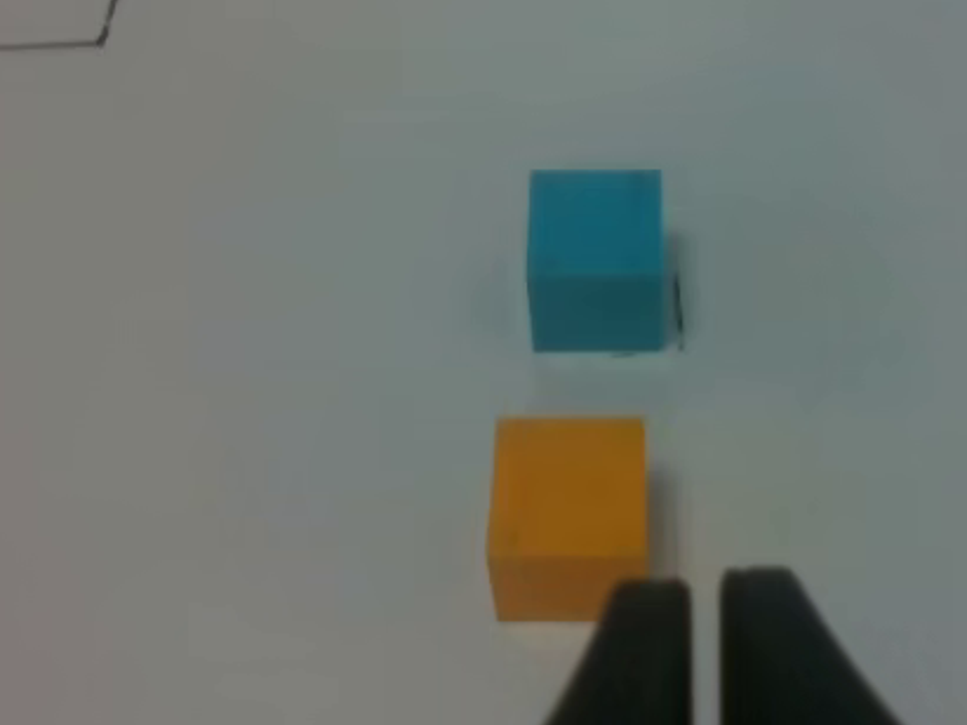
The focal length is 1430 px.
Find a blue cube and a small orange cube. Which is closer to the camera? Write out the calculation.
Blue cube: at (596, 253), depth ≈ 41.9 cm
Small orange cube: at (570, 540), depth ≈ 36.1 cm
Depths: 36.1 < 41.9
Closer to the camera: small orange cube
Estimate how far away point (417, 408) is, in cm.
42.9
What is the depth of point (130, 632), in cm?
38.4
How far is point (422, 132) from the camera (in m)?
0.50
